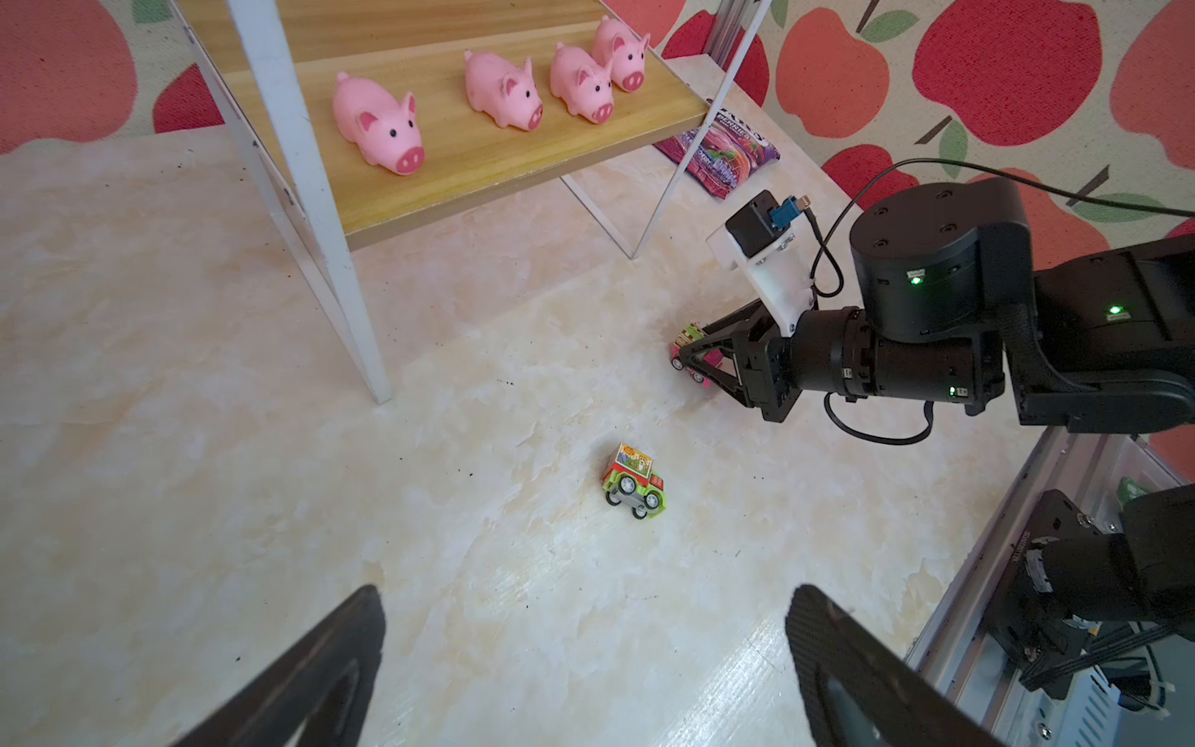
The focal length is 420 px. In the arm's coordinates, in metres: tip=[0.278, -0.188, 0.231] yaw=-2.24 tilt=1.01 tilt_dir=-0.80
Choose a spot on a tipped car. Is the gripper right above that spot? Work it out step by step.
Tipped car: pixel (633, 481)
Spot straight below the gripper: (516, 622)
Error right in the image ~ 0.079 m
Error up in the image ~ 0.085 m
Image right, in the arm's axes = (cos(yaw), sin(yaw)) = (cos(-2.24), sin(-2.24)) = (-0.620, -0.784)
Image up, in the arm's axes = (-sin(yaw), cos(yaw)) = (0.784, -0.620)
Move = error right * image right + error up * image up = 0.079 * (-0.620, -0.784) + 0.085 * (0.784, -0.620) = (0.018, -0.115) m
New position = tip + move = (0.278, -0.188) + (0.018, -0.115) = (0.296, -0.303) m
Distance to move = sqrt(0.018**2 + (-0.115)**2) = 0.116 m
Lined up (within 0.02 m)? 0.116 >= 0.02, so no
